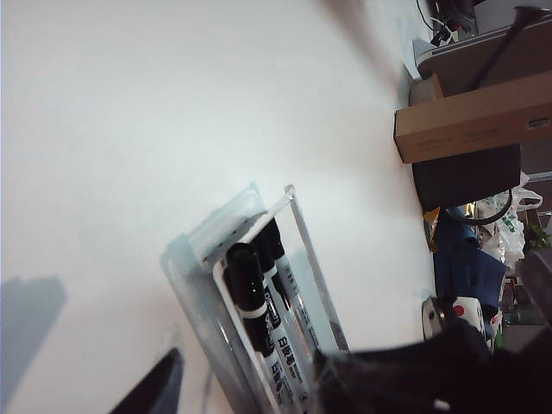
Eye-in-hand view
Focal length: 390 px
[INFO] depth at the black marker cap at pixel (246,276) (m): 0.186
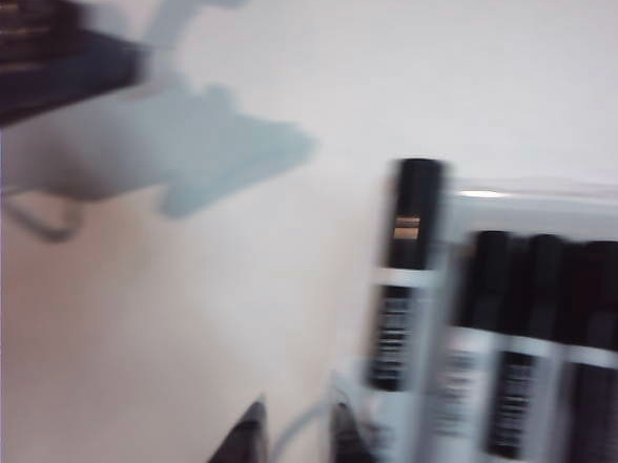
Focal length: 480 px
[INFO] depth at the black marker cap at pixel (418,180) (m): 0.158
